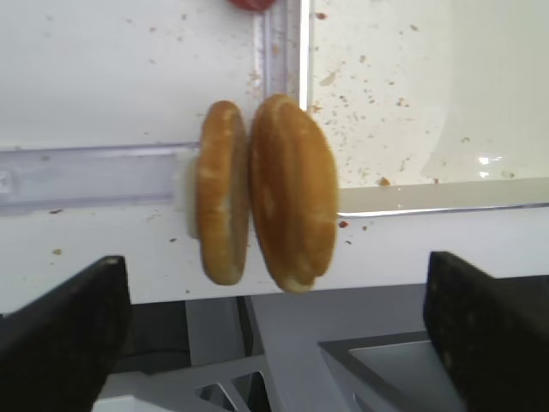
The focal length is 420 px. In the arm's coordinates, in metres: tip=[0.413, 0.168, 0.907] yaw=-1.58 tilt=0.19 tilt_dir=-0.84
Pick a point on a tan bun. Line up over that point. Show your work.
Tan bun: at (292, 167)
Going straight down, the gripper lands at: (251, 203)
Error right in the image ≈ 0.014 m
Error up in the image ≈ 0.023 m
Image right, in the arm's axes = (cos(yaw), sin(yaw)) = (cos(-1.58), sin(-1.58)) = (-0.009, -1.000)
Image up, in the arm's axes = (-sin(yaw), cos(yaw)) = (1.000, -0.009)
Move = error right × image right + error up × image up = 0.014 × (-0.009, -1.000) + 0.023 × (1.000, -0.009) = (0.023, -0.014) m
Target = tip + move = (0.413, 0.168) + (0.023, -0.014) = (0.436, 0.154) m
Distance to move = √(0.023² + (-0.014)²) = 0.027 m
Lined up before moving (within 0.02 m)? 0.027 ≥ 0.02, so no
